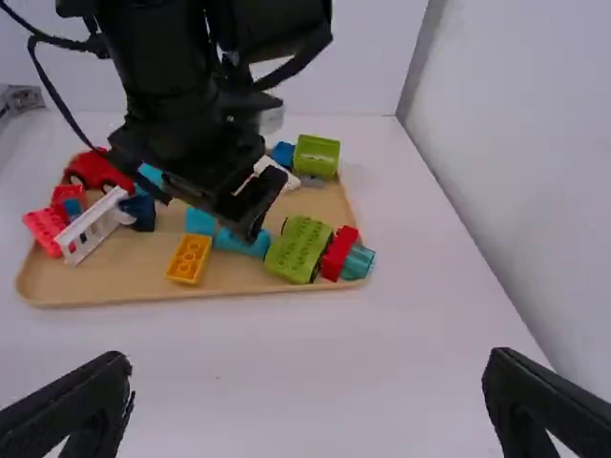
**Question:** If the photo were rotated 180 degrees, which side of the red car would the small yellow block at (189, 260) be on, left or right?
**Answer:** left

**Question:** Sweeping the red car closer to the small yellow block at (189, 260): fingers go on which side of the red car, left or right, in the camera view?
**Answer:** left

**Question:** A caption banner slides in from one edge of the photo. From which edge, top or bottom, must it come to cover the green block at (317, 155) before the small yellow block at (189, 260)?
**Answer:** top

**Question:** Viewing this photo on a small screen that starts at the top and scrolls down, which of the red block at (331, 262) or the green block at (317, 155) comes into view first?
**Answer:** the green block

